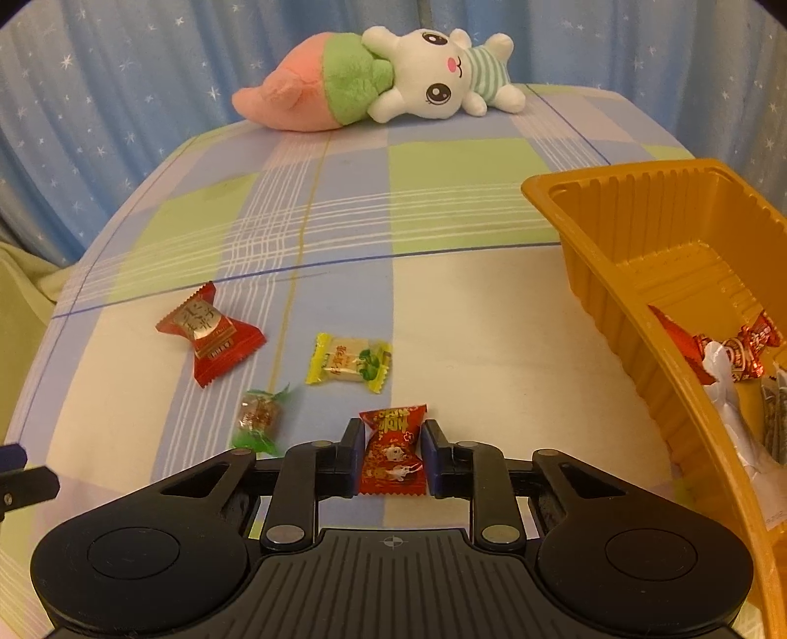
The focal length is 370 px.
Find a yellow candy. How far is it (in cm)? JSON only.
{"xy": [349, 363], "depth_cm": 19.5}
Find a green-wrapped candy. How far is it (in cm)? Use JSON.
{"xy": [259, 421], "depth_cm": 17.9}
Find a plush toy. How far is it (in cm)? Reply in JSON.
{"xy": [384, 81], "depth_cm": 34.4}
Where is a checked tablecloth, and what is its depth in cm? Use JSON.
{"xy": [468, 315], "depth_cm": 21.2}
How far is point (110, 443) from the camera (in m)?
0.20
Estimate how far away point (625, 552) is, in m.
0.04
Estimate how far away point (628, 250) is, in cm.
21.0
